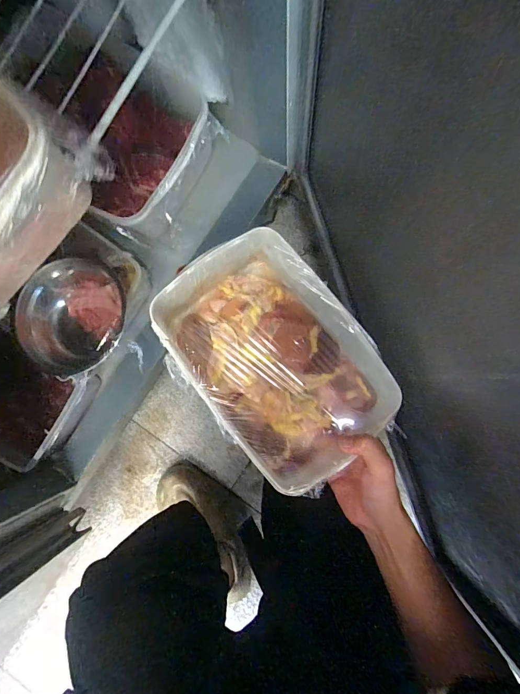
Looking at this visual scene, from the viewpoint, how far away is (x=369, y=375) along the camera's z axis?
0.44 meters

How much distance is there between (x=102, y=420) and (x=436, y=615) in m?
0.54

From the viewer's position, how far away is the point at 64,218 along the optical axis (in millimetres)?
294

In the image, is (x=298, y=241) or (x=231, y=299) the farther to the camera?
(x=298, y=241)

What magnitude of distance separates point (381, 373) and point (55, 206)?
34.7 cm

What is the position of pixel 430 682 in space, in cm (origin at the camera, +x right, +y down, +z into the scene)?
(16.4, 32.3, 33.3)

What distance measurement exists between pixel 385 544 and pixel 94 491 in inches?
26.42

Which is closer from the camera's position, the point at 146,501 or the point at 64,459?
the point at 64,459

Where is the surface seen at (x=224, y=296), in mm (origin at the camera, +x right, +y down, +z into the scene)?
(-45, -62, 472)

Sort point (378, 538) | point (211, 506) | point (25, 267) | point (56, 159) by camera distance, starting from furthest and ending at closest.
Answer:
point (211, 506), point (378, 538), point (25, 267), point (56, 159)

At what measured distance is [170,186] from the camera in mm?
557

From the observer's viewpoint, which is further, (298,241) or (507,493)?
(298,241)

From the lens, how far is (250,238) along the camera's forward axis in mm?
424

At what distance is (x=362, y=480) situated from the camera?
0.39 metres

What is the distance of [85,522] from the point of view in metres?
0.80

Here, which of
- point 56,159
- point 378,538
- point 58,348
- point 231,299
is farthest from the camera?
point 58,348

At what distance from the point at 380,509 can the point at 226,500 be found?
46.1 centimetres

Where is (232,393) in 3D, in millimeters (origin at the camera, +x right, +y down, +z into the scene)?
(-33, 57, 439)

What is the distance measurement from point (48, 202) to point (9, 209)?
0.03 meters

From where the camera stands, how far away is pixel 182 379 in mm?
406

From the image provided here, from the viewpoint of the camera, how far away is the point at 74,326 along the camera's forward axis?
56.6 centimetres

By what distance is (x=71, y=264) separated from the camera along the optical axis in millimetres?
536

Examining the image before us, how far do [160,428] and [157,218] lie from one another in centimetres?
45.5
